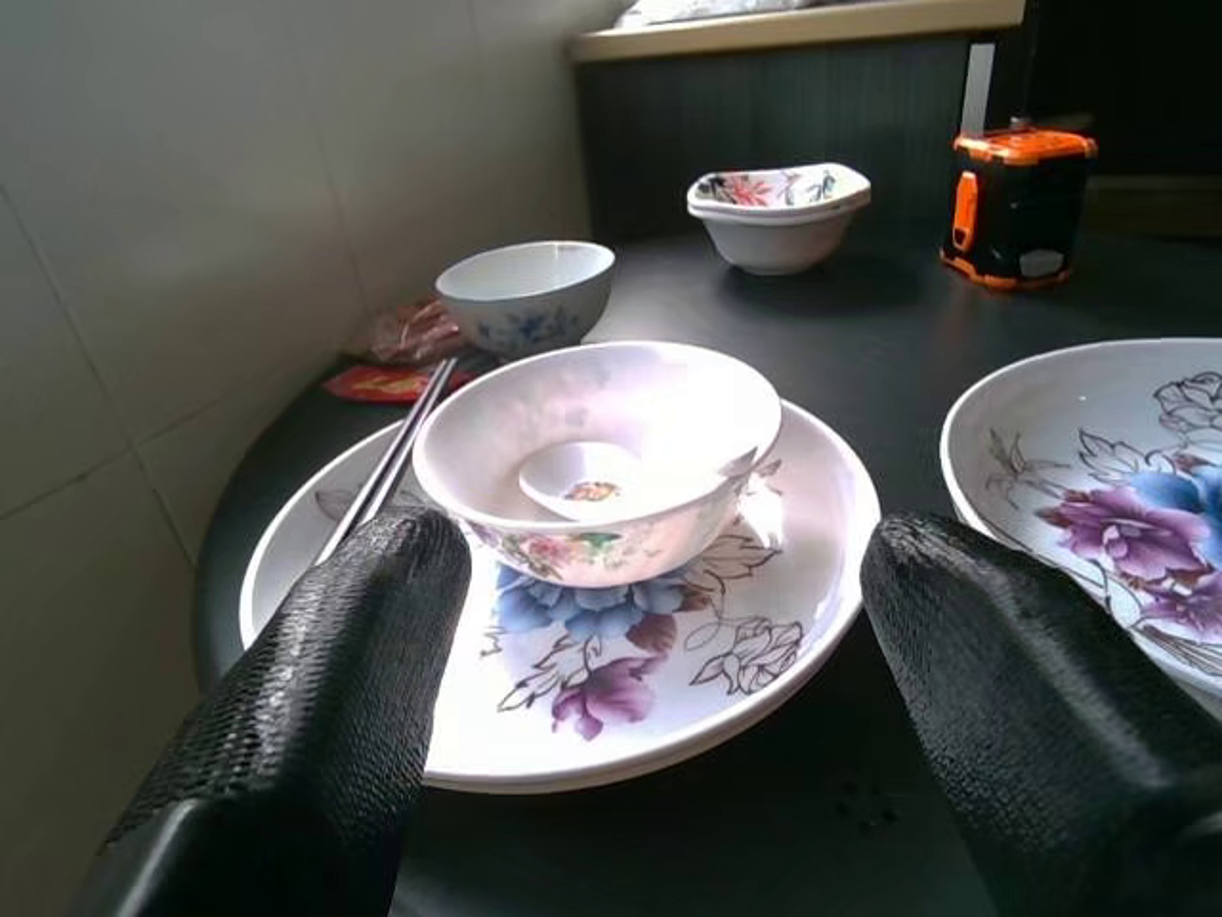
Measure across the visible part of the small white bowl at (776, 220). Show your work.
Real span ≈ 10.0 cm
Opposite edges: (707, 227), (851, 214)
Apparent span = √((851 - 707)² + (227 - 214)²) = 145 px
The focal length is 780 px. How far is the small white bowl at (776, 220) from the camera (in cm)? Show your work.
Distance = focal length × real span / apparent span = 780 × 10.0 / 145 = 53.8 cm
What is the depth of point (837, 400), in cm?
39.7
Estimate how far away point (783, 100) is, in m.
0.69
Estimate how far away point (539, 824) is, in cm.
21.0
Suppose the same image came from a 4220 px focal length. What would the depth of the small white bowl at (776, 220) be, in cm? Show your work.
Distance = focal length × real span / apparent span = 4220 × 10.0 / 145 = 291.0 cm
